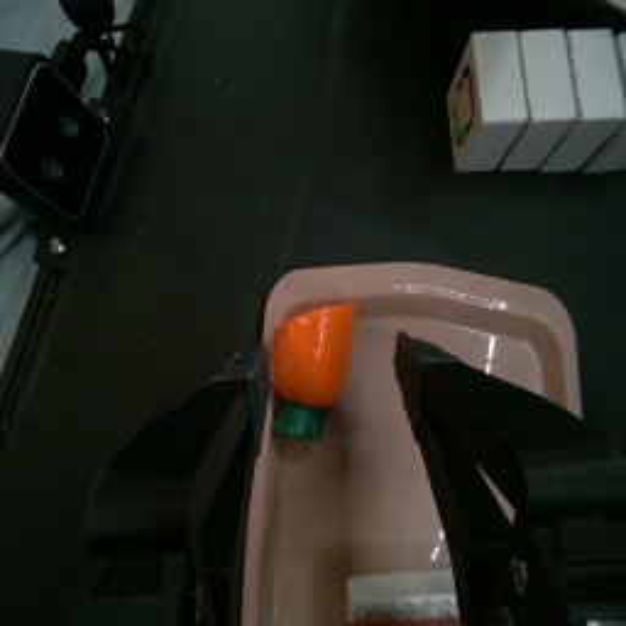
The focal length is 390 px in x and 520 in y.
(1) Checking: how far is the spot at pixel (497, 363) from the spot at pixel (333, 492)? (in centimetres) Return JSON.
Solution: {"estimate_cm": 9.3}
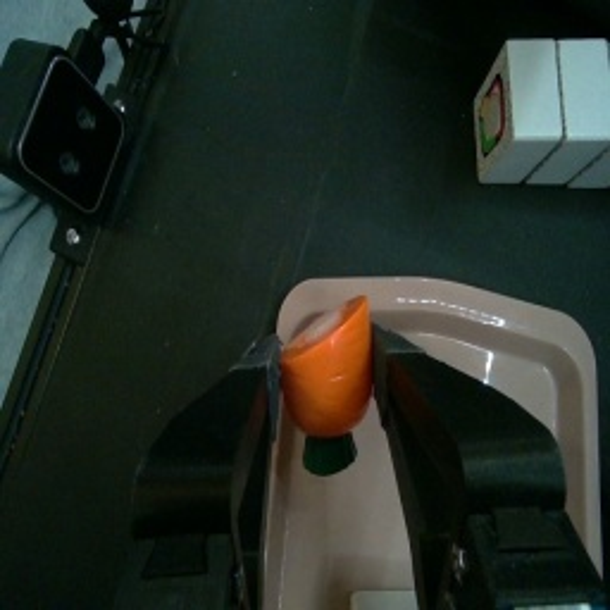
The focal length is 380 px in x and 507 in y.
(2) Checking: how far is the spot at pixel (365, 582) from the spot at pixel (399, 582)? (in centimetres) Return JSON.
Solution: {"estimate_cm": 1.5}
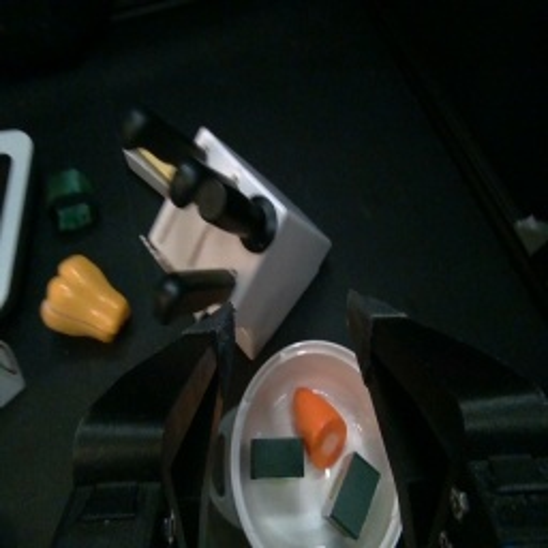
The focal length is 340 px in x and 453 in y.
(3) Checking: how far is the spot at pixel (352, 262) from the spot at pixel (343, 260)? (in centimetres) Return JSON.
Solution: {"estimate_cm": 1.0}
